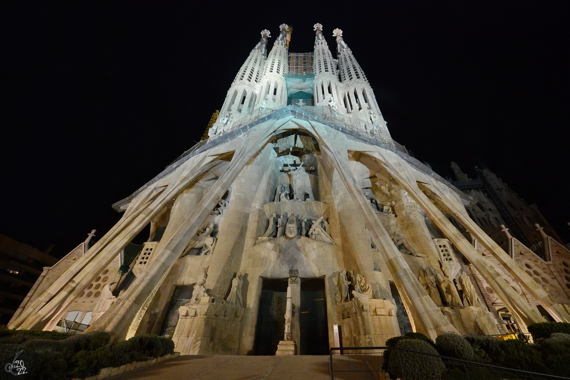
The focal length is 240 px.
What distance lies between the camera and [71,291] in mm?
9289

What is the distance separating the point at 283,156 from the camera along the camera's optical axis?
74.5 feet

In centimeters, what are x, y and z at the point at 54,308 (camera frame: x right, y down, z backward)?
(-842, 431, -871)

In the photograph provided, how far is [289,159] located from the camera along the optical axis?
22.7 meters

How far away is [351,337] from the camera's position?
422 inches

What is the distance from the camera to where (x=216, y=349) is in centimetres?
1045

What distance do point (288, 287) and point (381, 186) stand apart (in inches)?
443

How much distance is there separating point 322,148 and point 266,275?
9.97m

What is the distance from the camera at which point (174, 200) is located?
17750 millimetres

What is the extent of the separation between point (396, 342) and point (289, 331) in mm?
6369

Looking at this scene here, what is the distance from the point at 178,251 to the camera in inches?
396

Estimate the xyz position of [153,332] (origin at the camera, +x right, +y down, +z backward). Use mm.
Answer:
(-6521, 7087, -11852)

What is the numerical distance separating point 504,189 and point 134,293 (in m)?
33.8

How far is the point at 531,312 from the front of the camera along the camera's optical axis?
814cm

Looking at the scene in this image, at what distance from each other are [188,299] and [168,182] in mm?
8019

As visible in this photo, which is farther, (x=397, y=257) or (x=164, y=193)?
(x=164, y=193)

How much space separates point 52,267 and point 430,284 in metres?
22.5

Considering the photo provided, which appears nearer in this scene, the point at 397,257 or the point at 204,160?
the point at 397,257

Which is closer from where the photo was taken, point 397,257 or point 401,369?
point 401,369

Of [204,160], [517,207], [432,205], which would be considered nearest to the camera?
[432,205]

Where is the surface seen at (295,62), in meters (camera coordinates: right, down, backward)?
(1.81, -22.56, -42.22)

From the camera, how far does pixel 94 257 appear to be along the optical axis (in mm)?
10844

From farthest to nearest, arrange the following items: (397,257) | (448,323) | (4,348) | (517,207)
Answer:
1. (517,207)
2. (397,257)
3. (448,323)
4. (4,348)
